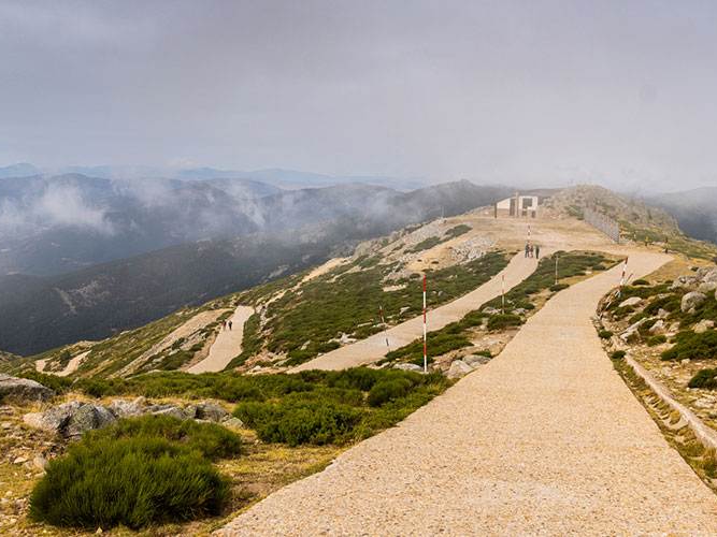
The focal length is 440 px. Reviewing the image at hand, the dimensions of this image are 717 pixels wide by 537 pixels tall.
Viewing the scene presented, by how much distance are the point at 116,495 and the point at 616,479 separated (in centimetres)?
625

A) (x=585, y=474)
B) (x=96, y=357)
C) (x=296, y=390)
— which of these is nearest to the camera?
(x=585, y=474)

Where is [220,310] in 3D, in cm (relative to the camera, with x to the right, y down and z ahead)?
(-2236, 706, 7524)

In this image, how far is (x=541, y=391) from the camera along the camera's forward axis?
10.9 metres

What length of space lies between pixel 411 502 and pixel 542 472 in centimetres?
225

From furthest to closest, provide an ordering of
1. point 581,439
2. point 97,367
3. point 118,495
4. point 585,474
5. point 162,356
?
1. point 97,367
2. point 162,356
3. point 581,439
4. point 585,474
5. point 118,495

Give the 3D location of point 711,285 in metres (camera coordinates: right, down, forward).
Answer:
(15.46, 0.75, 17.99)

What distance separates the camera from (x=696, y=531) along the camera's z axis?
458 cm

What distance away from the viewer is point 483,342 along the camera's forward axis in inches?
713

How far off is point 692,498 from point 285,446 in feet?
20.8

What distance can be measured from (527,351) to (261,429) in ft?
34.1

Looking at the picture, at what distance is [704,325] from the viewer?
46.0 ft

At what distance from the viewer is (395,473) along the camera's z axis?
20.6ft

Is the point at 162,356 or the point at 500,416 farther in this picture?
the point at 162,356

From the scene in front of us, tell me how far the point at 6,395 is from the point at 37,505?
16.9ft

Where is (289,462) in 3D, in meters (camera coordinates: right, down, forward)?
(-1.07, 3.10, 7.16)

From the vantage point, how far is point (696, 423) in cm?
762

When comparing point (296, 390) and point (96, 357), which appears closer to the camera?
point (296, 390)

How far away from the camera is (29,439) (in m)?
7.08

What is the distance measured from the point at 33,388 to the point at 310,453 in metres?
5.84

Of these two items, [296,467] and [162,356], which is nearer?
[296,467]

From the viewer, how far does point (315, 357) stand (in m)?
23.3

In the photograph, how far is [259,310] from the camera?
6571 cm
